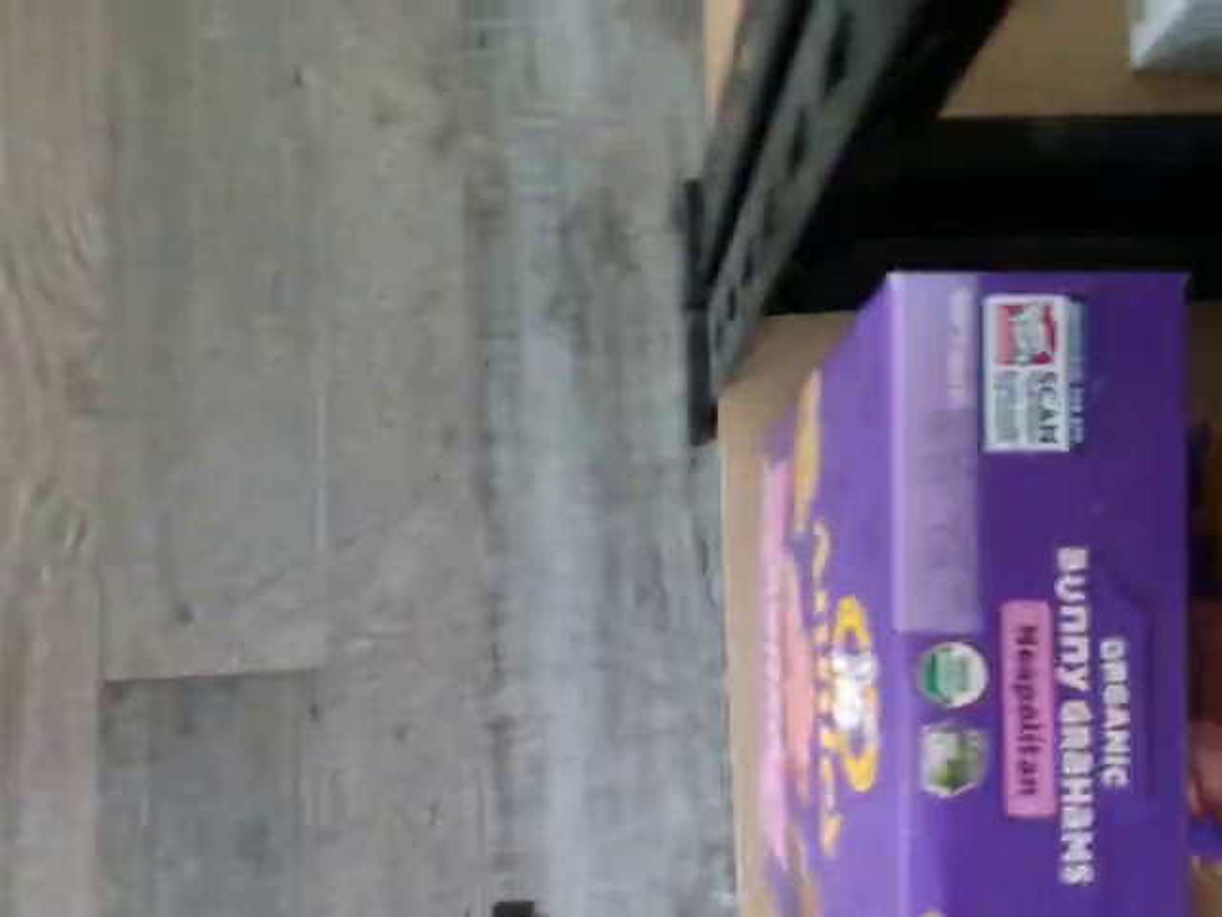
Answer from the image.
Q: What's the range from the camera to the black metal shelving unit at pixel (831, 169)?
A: approximately 19.7 cm
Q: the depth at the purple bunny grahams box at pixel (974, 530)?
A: approximately 17.9 cm
